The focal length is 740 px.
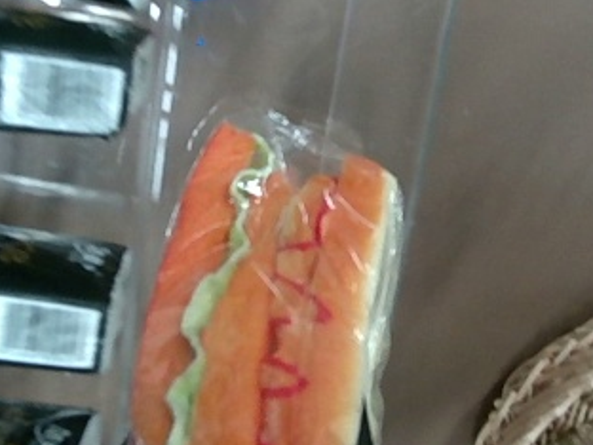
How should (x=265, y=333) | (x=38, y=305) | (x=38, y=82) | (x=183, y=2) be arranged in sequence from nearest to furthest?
(x=265, y=333) < (x=38, y=82) < (x=38, y=305) < (x=183, y=2)

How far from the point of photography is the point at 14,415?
0.900 feet

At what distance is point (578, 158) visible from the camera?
36.5 centimetres

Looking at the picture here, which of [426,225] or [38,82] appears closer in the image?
[38,82]

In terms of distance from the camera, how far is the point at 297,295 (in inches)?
5.40

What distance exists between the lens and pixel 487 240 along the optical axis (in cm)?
37.7

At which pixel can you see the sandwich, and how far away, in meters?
(270, 341), 0.131 meters

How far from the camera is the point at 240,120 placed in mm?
346

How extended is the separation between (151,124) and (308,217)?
0.21m

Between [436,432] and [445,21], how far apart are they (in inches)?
8.79

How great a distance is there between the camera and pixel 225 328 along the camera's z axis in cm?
13.3

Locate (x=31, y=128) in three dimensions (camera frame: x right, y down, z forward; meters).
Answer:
(-0.073, -0.026, 0.201)

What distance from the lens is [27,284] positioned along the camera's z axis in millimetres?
221

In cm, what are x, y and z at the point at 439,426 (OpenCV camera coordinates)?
(7.9, 11.2, 41.2)

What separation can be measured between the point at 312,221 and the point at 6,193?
24.6cm

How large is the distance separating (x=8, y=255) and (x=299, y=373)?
13.8 cm

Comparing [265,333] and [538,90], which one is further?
[538,90]

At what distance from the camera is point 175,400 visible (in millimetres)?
130
